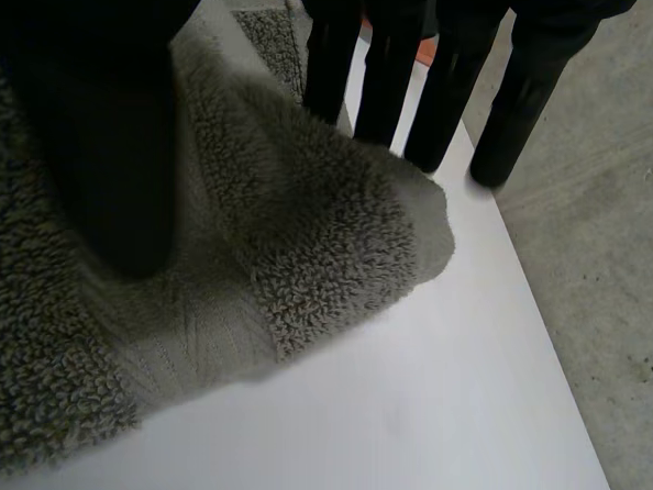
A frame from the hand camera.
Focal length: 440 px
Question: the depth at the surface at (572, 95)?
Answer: Around 49.7 cm

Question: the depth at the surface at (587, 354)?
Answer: Around 44.8 cm

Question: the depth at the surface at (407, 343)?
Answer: Around 22.3 cm

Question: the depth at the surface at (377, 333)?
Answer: Around 20.5 cm

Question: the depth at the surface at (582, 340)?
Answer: Around 45.3 cm

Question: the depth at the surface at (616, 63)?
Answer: Around 47.2 cm

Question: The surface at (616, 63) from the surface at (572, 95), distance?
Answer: Around 5.0 cm

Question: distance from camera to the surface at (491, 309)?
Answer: Around 34.9 cm

